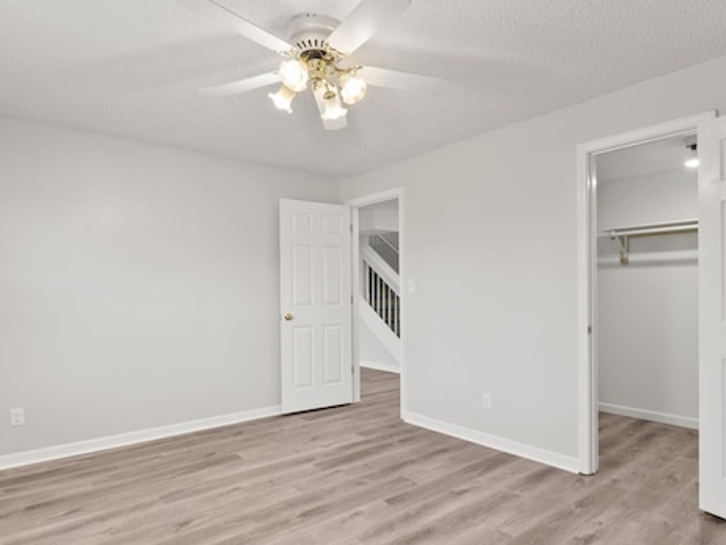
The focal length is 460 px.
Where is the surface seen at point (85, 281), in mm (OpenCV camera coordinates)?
(-2143, 76, 3609)

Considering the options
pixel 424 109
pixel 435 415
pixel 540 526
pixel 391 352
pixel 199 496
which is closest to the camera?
pixel 540 526

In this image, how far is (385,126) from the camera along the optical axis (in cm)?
353

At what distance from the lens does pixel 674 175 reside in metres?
4.17

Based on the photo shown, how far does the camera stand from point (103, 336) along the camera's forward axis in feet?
12.0

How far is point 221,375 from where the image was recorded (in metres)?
4.22

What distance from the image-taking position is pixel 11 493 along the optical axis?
110 inches

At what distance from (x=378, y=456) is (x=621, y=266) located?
10.1ft

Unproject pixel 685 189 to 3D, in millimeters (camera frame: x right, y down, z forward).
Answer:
(2903, -736, 4084)

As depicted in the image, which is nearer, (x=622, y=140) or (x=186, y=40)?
(x=186, y=40)

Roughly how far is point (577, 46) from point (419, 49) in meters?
0.82

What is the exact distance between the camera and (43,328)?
135 inches

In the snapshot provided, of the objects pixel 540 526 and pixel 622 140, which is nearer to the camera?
pixel 540 526

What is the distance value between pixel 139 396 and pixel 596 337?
3.56 meters

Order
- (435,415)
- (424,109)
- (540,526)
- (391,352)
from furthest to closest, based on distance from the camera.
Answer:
(391,352), (435,415), (424,109), (540,526)

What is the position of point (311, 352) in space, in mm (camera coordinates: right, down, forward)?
(-527, 822, 4661)

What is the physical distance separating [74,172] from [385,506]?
3304 mm

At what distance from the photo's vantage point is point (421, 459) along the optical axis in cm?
327

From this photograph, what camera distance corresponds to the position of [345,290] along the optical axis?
195 inches

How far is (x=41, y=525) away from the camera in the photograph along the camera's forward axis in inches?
94.9

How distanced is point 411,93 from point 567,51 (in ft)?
3.02

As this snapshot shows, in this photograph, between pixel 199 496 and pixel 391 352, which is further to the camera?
pixel 391 352

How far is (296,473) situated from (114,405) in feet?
5.55
